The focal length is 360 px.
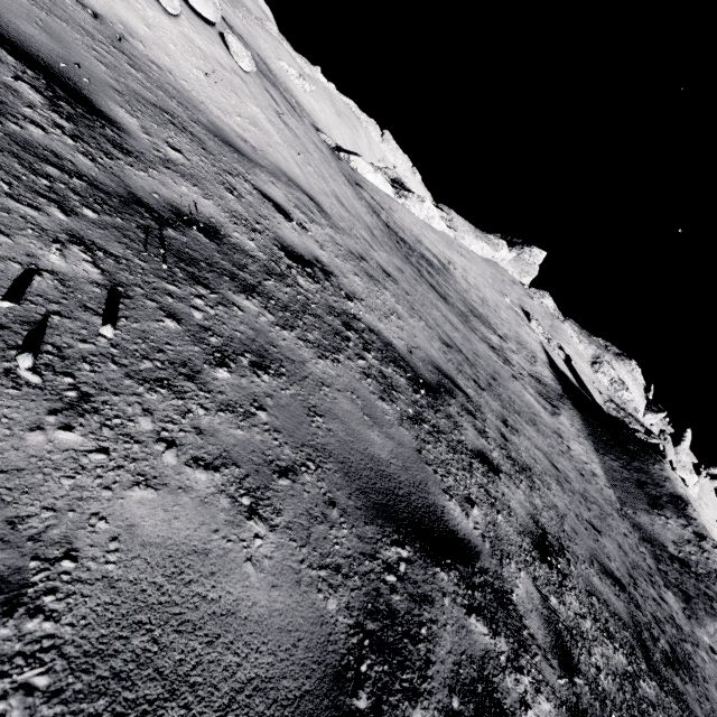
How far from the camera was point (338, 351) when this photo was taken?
316cm

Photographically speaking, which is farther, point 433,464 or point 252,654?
point 433,464

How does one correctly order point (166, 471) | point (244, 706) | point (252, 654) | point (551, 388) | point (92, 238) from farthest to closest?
point (551, 388) → point (92, 238) → point (166, 471) → point (252, 654) → point (244, 706)

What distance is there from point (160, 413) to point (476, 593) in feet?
6.70

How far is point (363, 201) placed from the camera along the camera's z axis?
500 inches

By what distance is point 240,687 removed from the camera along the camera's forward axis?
952mm

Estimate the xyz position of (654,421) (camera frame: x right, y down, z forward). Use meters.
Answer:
(37.79, 8.07, 45.72)

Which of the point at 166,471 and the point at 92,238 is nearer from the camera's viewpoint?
the point at 166,471

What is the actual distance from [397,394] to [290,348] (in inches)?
54.1

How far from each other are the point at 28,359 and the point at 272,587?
3.48 feet

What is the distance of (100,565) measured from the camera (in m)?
0.91

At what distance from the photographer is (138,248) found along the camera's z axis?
1999mm

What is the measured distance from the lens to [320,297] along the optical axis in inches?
152

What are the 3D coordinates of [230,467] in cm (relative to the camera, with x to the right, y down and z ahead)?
(-51, 43, 142)

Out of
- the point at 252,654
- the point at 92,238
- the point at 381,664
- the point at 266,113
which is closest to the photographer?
the point at 252,654

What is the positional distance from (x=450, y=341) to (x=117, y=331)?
882 centimetres

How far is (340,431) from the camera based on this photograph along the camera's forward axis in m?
2.23

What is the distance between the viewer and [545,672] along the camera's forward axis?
2.16 m

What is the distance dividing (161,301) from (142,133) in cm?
215

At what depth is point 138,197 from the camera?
240cm

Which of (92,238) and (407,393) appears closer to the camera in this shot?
(92,238)

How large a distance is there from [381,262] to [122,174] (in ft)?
20.3

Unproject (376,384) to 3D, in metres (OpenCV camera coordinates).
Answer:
(0.17, 0.24, 3.29)
